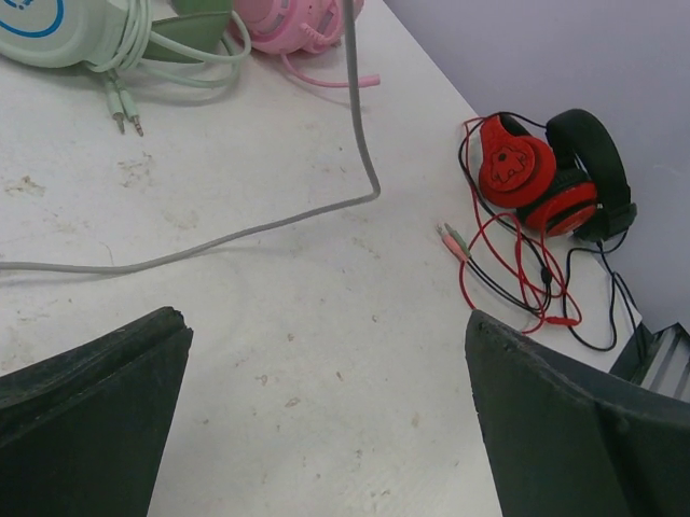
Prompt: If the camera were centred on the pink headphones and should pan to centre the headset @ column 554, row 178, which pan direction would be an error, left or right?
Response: Left

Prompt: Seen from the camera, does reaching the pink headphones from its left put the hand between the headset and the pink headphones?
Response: No

